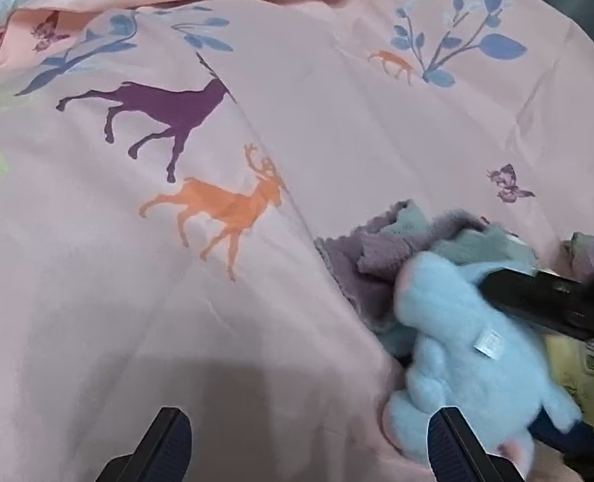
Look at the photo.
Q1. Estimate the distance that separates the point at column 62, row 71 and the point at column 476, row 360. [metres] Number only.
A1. 0.273

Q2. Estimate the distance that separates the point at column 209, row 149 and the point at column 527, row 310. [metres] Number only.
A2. 0.170

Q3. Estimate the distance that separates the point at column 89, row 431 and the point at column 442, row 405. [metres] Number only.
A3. 0.132

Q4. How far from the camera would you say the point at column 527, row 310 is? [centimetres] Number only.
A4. 14.3

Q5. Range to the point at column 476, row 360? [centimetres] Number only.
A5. 15.1

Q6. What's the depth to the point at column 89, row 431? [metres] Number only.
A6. 0.129

